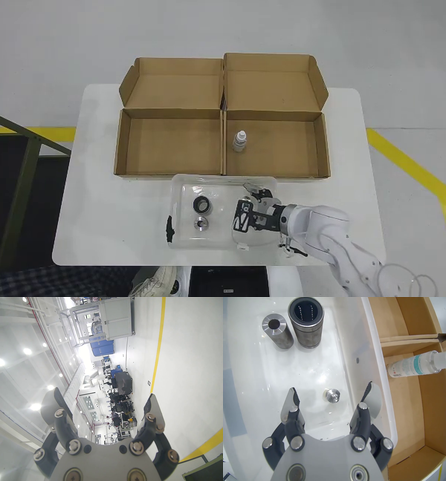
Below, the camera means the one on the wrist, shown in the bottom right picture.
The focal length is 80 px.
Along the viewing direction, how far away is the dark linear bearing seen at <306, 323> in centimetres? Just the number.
11.6

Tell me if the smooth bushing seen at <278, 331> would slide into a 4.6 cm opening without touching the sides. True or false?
True

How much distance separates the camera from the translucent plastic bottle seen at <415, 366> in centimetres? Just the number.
14.4

